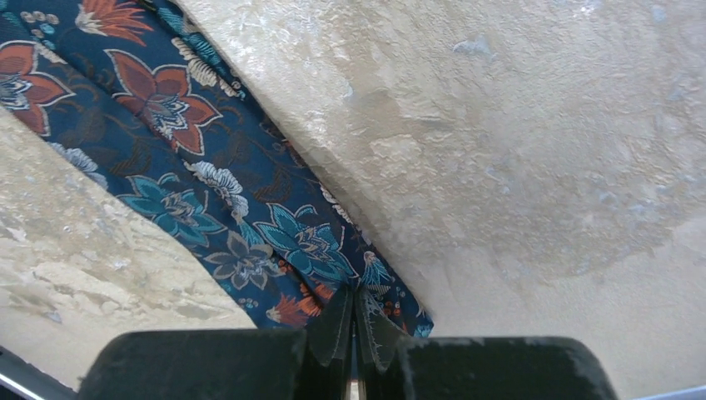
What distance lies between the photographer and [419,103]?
0.407ft

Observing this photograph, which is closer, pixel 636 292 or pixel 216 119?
pixel 216 119

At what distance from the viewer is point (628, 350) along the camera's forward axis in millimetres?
180

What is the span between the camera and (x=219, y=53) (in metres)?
0.121

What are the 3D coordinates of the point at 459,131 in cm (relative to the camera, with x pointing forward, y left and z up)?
(12.8, -3.6, 2.6)

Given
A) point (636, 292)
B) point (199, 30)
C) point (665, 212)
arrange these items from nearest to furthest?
point (199, 30) < point (665, 212) < point (636, 292)

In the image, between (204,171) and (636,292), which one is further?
(636,292)

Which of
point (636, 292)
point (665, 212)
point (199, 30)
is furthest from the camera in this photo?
point (636, 292)

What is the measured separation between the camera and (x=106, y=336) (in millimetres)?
214

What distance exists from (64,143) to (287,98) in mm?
81

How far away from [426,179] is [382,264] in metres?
0.043

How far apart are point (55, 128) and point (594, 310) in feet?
0.768

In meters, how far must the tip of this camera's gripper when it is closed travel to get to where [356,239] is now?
0.022

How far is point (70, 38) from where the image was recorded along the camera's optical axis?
4.58 inches

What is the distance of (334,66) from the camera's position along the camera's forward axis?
12.0cm

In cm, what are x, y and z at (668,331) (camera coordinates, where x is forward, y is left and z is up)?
(17.1, -14.8, -6.1)

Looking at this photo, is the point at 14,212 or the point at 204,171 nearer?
the point at 204,171

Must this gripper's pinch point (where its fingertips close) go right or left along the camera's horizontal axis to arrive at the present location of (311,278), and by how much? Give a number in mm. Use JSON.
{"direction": "left", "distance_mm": 18}

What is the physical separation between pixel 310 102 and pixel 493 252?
0.321ft

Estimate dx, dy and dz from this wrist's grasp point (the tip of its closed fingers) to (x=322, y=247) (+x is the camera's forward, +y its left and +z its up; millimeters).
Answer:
(3, 13, 18)

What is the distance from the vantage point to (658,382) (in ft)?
0.630

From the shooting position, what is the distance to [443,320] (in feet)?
0.592

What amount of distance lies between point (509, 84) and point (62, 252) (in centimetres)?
21.6

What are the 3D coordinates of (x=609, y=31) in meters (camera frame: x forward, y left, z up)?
(0.107, -0.075, 0.052)

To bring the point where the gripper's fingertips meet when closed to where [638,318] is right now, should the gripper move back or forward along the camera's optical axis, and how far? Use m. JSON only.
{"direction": "forward", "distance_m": 0.023}

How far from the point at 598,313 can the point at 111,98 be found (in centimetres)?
22.2

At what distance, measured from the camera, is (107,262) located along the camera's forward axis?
0.180 m
